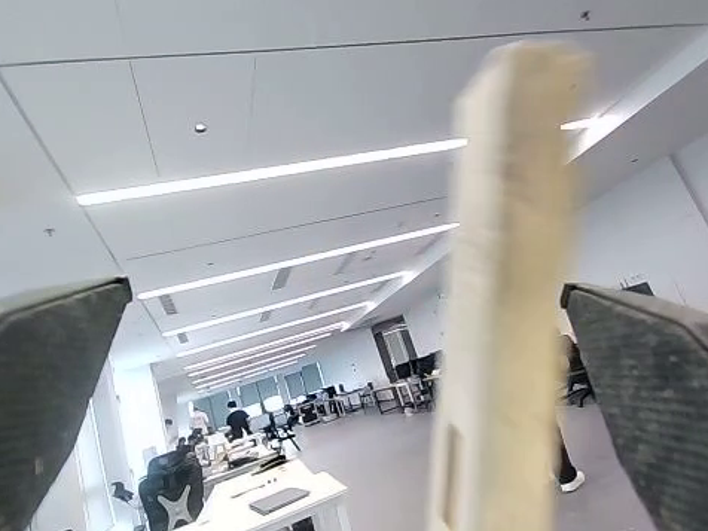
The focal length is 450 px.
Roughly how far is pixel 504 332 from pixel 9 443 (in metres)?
0.082

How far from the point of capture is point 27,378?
6.5cm

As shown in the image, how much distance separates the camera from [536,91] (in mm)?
92

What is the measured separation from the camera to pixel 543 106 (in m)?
0.092

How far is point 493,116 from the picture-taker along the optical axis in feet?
0.305

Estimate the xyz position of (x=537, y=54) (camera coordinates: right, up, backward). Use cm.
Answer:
(3.8, 4.4, -9.3)

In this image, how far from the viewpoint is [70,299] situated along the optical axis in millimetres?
75

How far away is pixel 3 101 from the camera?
1851mm

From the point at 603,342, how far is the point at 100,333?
9.1 centimetres

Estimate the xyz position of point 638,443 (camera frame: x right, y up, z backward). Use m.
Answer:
(0.044, -0.028, -0.071)

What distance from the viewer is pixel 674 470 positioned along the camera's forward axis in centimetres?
6.3

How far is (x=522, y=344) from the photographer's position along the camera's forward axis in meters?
0.088

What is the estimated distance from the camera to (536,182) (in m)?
0.091

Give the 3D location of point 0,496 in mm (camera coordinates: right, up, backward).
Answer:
(-47, -31, -60)

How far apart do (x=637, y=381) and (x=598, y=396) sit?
12 millimetres

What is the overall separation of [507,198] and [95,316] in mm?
82

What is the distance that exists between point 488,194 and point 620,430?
4.8 cm
